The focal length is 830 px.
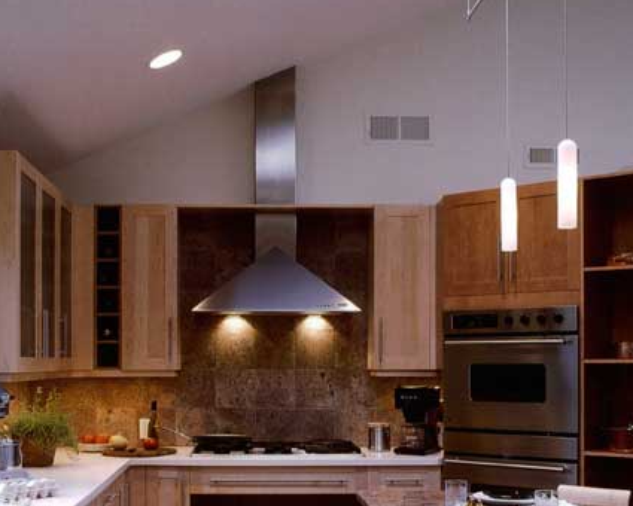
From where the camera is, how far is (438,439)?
4889 millimetres

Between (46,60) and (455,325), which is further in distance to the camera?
(455,325)

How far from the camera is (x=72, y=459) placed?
422cm

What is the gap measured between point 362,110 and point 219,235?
3.85ft

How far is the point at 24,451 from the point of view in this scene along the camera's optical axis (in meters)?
3.80

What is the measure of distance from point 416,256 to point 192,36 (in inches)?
69.0

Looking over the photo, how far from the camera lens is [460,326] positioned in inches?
184

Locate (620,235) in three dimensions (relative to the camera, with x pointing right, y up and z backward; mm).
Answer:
(1653, 74, -4720)

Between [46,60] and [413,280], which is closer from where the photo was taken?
[46,60]

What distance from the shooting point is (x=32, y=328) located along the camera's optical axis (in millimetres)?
3665

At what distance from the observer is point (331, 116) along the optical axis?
531 cm

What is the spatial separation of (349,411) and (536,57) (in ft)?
8.12

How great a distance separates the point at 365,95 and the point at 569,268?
5.62ft

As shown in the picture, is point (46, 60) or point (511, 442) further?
point (511, 442)

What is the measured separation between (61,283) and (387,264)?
1829mm

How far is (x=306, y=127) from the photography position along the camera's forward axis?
5.29m

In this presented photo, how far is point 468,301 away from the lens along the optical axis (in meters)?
4.68

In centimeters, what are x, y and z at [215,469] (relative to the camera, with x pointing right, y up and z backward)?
(-54, -116, -429)

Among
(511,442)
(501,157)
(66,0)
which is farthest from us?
(501,157)

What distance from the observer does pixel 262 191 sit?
5049 mm

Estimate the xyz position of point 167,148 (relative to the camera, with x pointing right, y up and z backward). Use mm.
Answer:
(-926, 635, -5222)

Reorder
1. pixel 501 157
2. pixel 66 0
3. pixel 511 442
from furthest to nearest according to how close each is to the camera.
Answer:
1. pixel 501 157
2. pixel 511 442
3. pixel 66 0

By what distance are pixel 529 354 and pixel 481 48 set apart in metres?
2.05
